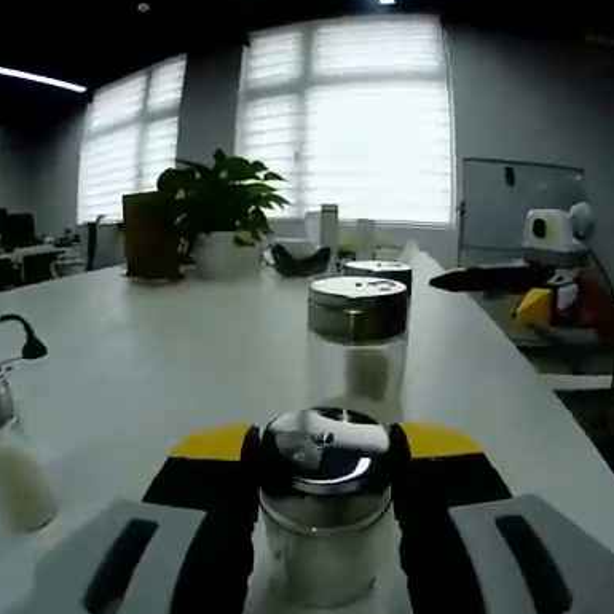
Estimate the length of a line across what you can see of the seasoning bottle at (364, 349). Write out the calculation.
Physical size ~ 5.3 cm
Endpoints: (307, 347), (405, 351)
Size in pixels = sqrt((405 - 307)**2 + (351 - 347)**2) = 98 px
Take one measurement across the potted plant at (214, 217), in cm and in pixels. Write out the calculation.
Physical size ~ 32.5 cm
Endpoints: (175, 229), (283, 197)
Size in pixels = sqrt((283 - 175)**2 + (229 - 197)**2) = 113 px
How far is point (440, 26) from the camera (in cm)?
206.5
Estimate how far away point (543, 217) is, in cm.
32.6
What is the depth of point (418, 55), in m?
2.17
